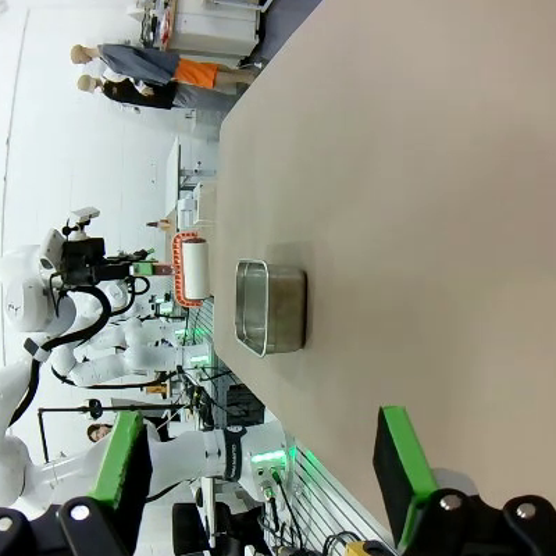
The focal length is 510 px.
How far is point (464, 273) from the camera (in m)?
0.347
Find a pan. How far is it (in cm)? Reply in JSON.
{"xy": [270, 305], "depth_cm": 62.2}
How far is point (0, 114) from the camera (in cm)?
382.9
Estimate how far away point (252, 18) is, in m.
3.585
